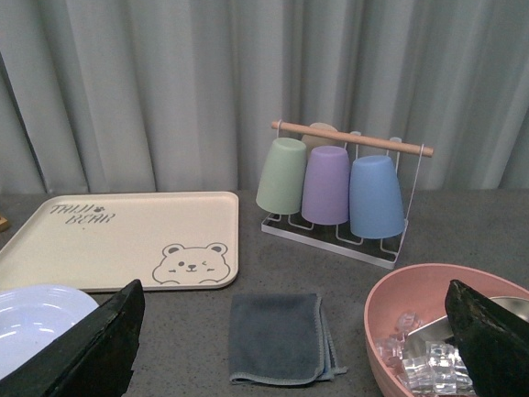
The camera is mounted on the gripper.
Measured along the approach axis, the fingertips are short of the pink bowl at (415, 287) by 24.3 cm.
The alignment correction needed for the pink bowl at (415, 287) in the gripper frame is 17.4 cm right and 22.2 cm down.
